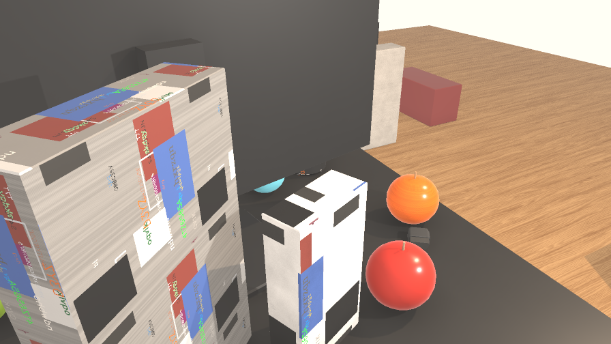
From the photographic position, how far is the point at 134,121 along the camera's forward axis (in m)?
0.239

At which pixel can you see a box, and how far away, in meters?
[315,261], 0.353 meters

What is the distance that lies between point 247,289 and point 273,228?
18.8 centimetres

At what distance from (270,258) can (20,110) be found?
0.784 ft

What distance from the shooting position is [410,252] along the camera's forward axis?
18.20 inches

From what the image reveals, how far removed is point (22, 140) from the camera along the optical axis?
208 millimetres

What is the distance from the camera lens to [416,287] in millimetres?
447

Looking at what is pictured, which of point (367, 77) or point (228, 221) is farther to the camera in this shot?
point (367, 77)

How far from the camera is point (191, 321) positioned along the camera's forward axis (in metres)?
0.333

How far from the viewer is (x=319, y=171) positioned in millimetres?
753

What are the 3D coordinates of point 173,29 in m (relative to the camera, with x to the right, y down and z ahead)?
(-0.125, -0.135, 0.412)

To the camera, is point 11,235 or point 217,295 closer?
point 11,235

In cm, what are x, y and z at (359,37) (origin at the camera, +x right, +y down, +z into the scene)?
(7.1, -17.5, 56.9)

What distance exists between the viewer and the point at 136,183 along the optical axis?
0.248 meters

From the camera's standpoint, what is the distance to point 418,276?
0.448 meters

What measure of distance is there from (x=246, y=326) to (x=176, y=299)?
150 mm

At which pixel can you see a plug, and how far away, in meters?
[419,237], 0.578 meters

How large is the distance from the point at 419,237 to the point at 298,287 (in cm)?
27.6

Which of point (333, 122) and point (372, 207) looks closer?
point (333, 122)
